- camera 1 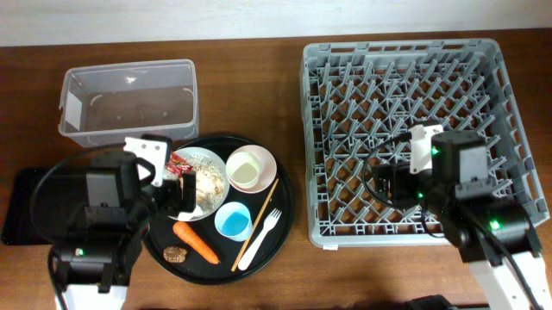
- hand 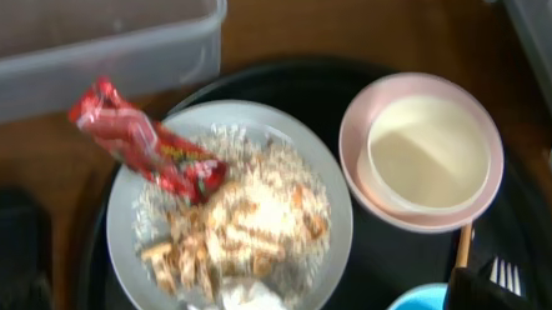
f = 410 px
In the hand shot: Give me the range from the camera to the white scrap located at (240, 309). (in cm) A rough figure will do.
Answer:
30
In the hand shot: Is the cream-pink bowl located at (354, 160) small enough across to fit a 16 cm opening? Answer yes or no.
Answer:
yes
